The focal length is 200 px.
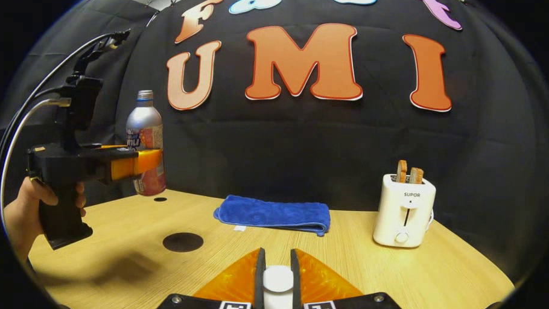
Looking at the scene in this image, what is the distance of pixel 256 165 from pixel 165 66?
68.8 centimetres

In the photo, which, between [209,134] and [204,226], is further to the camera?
[209,134]

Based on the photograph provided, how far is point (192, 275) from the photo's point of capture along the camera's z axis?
0.249m

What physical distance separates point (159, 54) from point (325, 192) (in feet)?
3.411

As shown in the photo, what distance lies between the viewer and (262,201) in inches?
24.17

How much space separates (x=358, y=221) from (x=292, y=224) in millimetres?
200

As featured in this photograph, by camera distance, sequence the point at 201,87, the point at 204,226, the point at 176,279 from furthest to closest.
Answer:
the point at 201,87 > the point at 204,226 > the point at 176,279

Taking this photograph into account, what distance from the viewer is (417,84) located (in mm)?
415

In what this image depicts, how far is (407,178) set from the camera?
42.6 centimetres

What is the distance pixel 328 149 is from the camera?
55.3cm

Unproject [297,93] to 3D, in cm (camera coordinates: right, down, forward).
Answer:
(6.9, -21.0, 55.1)

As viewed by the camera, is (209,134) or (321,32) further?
(209,134)

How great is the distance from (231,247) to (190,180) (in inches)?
18.58

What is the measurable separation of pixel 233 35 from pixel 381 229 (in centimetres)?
83.5

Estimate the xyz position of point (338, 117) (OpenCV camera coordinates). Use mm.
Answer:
(185, -124, 527)

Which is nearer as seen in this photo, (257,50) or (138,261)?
(138,261)

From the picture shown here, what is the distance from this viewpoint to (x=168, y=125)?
29.05 inches

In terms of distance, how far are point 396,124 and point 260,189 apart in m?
0.498

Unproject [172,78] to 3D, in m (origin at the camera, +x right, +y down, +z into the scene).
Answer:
(-0.441, -0.387, 0.695)

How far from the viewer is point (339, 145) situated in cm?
54.1

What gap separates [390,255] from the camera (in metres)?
0.293

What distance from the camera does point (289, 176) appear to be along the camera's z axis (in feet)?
1.987

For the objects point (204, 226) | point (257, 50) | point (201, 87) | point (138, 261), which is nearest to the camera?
point (138, 261)
